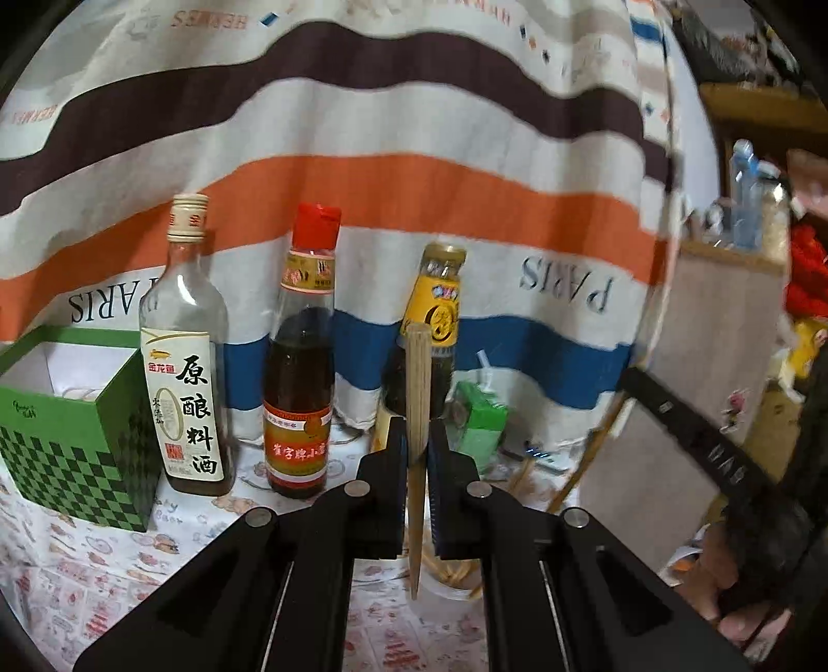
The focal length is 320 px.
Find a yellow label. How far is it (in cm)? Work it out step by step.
Location: (306, 271)
Edge pixels: (306, 292), (312, 254)
Apparent span = √((312 - 306)² + (292 - 254)²) = 38 px
Real span ≈ 2.7 cm
Distance from the camera = focal length × real span / apparent span = 320 × 2.7 / 38 = 22.7 cm
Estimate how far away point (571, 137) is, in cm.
25.3
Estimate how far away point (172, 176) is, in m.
0.193
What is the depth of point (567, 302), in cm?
27.8
